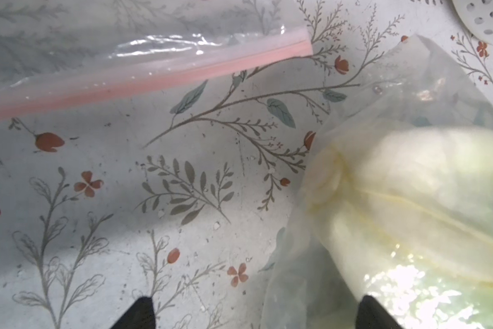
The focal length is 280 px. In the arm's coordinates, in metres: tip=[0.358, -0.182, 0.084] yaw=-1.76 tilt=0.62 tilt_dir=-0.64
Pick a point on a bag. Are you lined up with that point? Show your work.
Bag: at (440, 221)
Where the gripper would land if lowered vertically: (219, 257)
Offset right in the picture ~ 0.064 m
Offset up in the picture ~ 0.028 m
Picture right, in the arm's axes = (cos(yaw), sin(yaw)) = (cos(-1.76), sin(-1.76)) = (-0.188, -0.982)
Picture up, in the arm's axes = (-sin(yaw), cos(yaw)) = (0.982, -0.188)
Move = offset right * picture right + offset up * picture up = 0.064 * (-0.188, -0.982) + 0.028 * (0.982, -0.188) = (0.015, -0.068) m
Goal = tip + move = (0.358, -0.182) + (0.015, -0.068) = (0.373, -0.250) m
Length of the move = sqrt(0.015**2 + (-0.068)**2) = 0.070 m
Lined up (within 0.02 m)? 0.070 >= 0.02, so no
